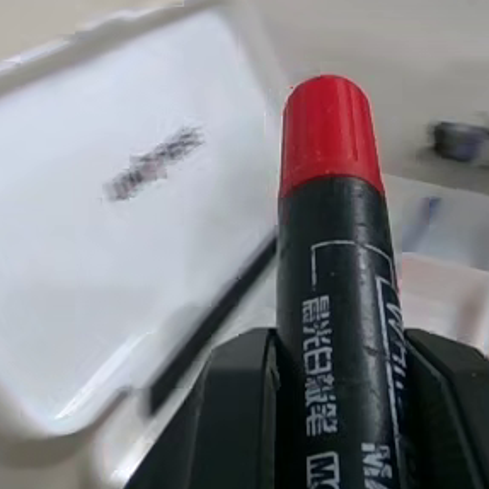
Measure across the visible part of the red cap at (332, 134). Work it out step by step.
Actual size ~ 1.7 cm
Edge pixels: (284, 137), (372, 132)
Size in pixels = sqrt((372 - 284)**2 + (137 - 132)**2) = 88 px
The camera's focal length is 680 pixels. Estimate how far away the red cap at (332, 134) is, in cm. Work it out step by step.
Depth = focal length * actual size / size in pixels = 680 * 1.7 / 88 = 13.1 cm
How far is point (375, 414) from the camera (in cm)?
7.7
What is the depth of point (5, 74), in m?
0.19
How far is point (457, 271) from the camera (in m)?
0.27
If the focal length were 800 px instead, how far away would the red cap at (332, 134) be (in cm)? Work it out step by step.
Depth = focal length * actual size / size in pixels = 800 * 1.7 / 88 = 15.5 cm
